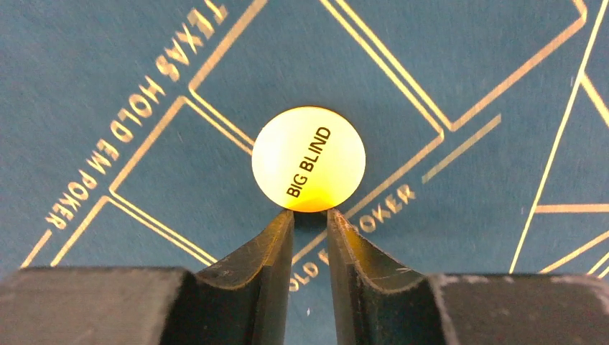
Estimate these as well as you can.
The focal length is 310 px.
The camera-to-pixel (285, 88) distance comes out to 4.8 inches.
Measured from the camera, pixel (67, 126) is 5.0 inches away.
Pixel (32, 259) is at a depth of 6.3 inches.
